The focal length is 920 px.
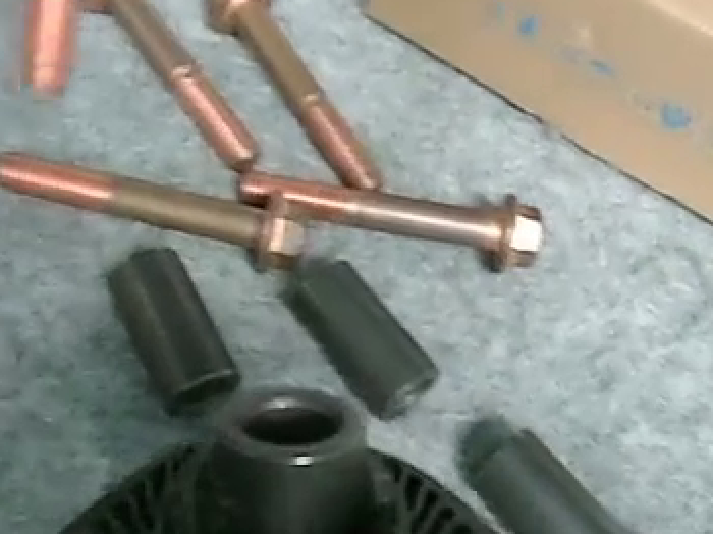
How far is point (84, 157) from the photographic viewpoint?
0.229 m

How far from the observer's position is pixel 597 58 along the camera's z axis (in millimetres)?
243

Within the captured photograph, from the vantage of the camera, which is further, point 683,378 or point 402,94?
point 402,94

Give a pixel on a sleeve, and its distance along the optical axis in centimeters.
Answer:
(282, 510), 10.5 centimeters

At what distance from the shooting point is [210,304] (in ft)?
0.701

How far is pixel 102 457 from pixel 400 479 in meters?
0.092

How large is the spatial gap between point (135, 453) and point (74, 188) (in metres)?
0.066

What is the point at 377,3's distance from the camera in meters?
0.270

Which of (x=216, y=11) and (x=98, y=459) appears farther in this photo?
(x=216, y=11)

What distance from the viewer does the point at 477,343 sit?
22.3 cm

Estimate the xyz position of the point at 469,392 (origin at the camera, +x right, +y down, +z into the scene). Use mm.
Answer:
(27, 29, 215)

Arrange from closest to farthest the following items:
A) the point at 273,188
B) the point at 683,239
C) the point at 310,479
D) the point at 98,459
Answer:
1. the point at 310,479
2. the point at 98,459
3. the point at 273,188
4. the point at 683,239

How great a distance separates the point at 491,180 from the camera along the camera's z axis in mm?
254

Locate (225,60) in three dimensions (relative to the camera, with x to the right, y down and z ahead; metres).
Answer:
(-0.037, -0.058, 0.258)

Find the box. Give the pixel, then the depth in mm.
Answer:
[642,29], 230 mm

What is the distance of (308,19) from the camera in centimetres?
27.3

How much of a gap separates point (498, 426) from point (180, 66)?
0.401 ft

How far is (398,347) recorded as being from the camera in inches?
8.00

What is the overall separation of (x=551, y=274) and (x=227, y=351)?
91mm
